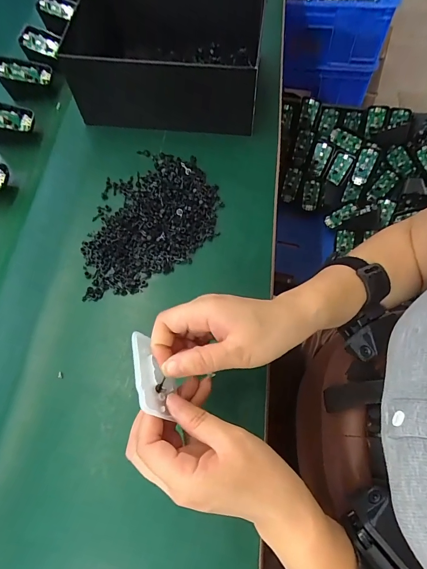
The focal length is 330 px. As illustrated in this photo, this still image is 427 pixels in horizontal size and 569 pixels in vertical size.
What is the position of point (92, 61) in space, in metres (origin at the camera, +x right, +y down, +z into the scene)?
(-0.135, -0.246, 0.410)

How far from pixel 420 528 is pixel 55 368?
1.075 ft

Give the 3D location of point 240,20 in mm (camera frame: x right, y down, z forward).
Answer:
(38, -351, 491)

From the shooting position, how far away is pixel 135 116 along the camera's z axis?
463 mm

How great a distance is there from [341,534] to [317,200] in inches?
23.55

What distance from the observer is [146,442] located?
21.0 cm

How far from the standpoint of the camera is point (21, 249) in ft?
1.308

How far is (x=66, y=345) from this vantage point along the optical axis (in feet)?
1.123

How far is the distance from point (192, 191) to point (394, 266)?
0.244 m

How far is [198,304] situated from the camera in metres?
0.246

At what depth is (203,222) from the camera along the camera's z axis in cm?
40.2

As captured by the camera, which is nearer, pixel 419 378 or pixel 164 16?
pixel 419 378

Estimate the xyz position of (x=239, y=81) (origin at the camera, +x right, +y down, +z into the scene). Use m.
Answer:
(0.030, -0.229, 0.408)

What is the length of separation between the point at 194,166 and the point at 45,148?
8.42 inches

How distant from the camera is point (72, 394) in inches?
12.59

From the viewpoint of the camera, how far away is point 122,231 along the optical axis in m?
0.392

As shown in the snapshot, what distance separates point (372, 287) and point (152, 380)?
0.210 metres

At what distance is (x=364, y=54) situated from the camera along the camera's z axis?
0.864m

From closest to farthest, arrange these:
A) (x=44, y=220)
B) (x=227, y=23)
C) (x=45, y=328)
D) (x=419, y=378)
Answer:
1. (x=419, y=378)
2. (x=45, y=328)
3. (x=44, y=220)
4. (x=227, y=23)

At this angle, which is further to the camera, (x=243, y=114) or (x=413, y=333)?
(x=243, y=114)

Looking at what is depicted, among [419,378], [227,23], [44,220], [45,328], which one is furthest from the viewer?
[227,23]

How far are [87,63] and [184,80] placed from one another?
0.109m
